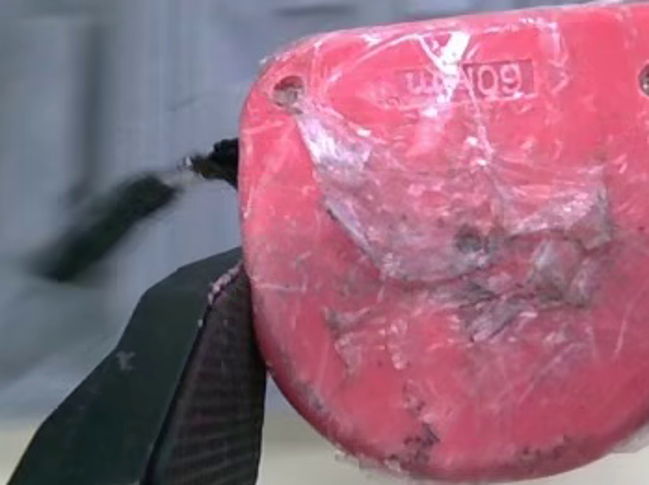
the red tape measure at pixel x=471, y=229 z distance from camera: 8 cm
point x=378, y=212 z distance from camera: 9 cm
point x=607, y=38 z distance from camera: 9 cm
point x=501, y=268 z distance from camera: 8 cm
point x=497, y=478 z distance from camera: 9 cm
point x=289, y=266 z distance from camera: 9 cm
